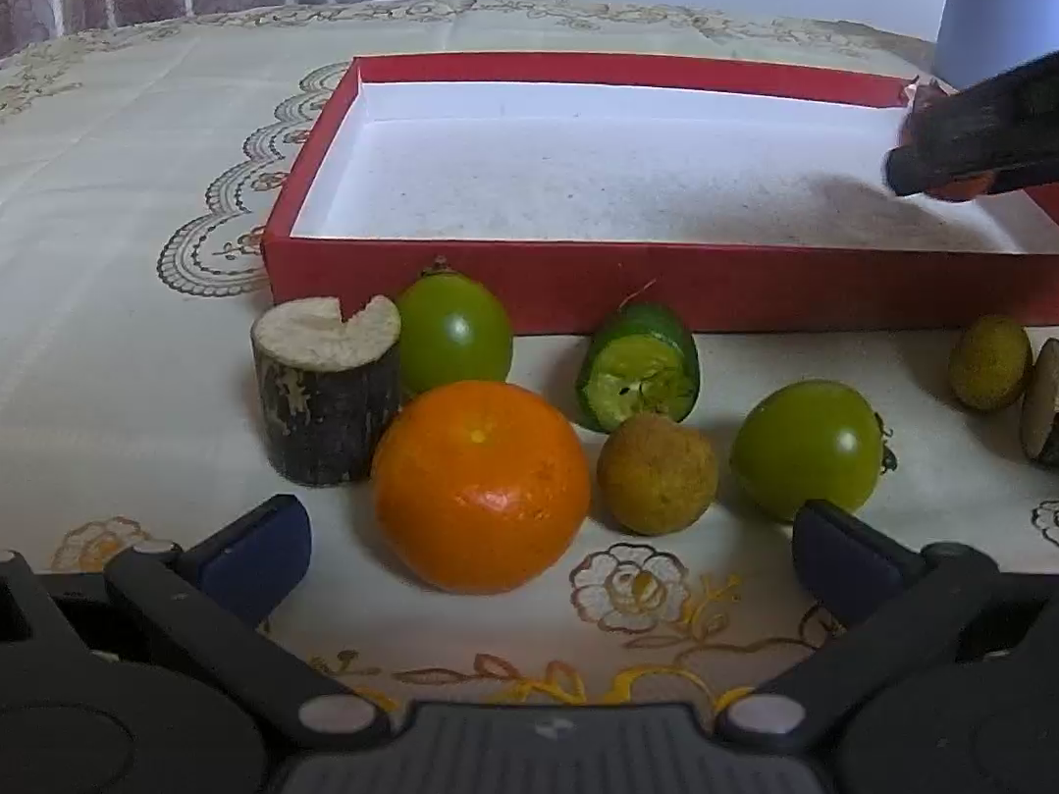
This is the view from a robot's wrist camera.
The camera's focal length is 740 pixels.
Tell me: the larger orange near 477,473 or the cut green fruit near 641,362, which is nearer the camera?
Answer:
The larger orange
Wider than 0.1 m? I mean the larger orange near 477,473.
Answer:
No
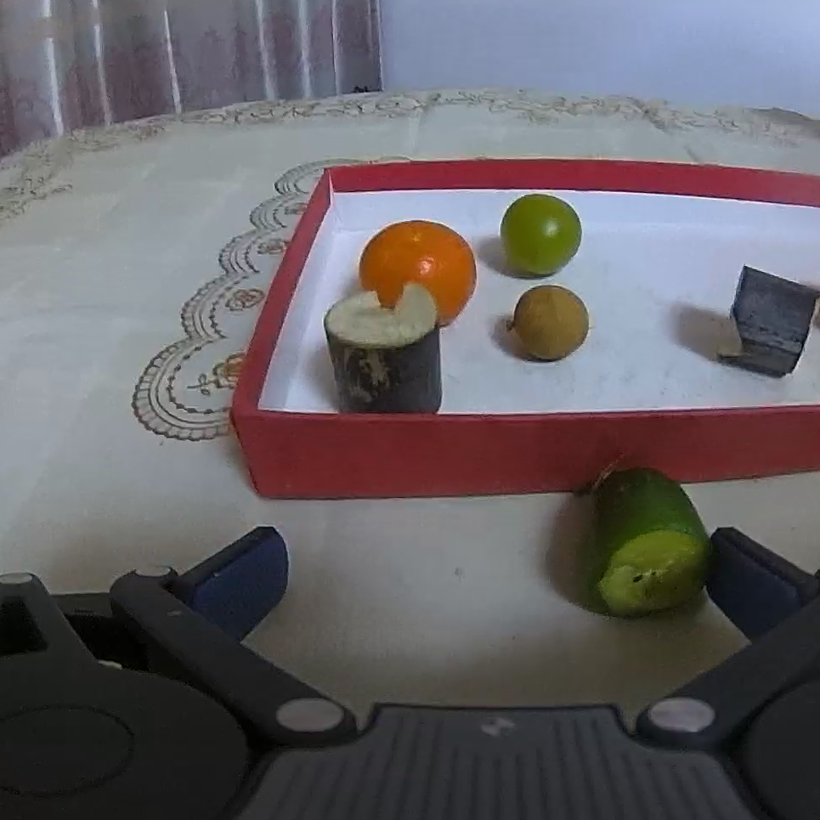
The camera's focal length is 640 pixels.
Tell me: the brown round fruit near 549,322 or the green tomato near 540,230, which is nearer the camera?
Answer:
The brown round fruit
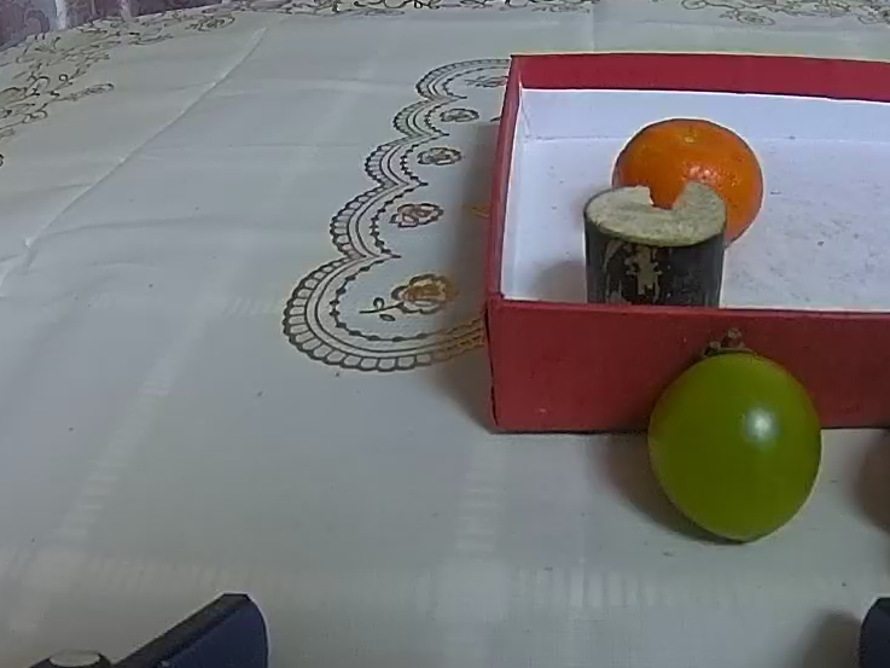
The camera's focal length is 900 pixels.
Tell me: the shallow red-walled cardboard tray near 566,367 or the green tomato near 734,433, which is nearer the camera?
Answer:
The green tomato
